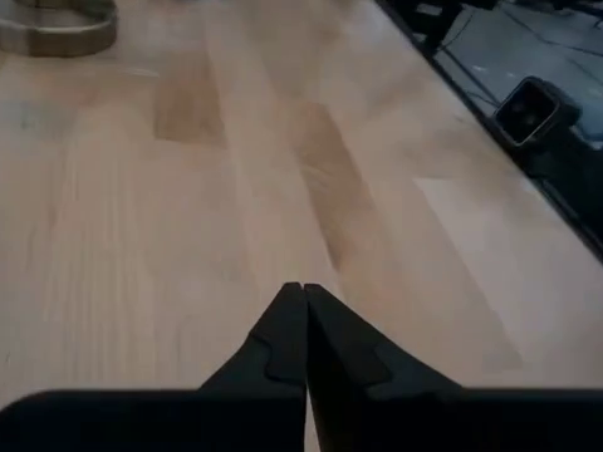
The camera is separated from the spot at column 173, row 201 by 215 millimeters.
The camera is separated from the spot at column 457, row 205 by 308 millimeters.
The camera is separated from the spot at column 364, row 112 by 364 millimeters.
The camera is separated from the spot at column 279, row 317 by 81 millimeters.
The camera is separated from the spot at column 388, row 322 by 210 millimeters.
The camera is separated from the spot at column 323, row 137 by 311 millimeters.
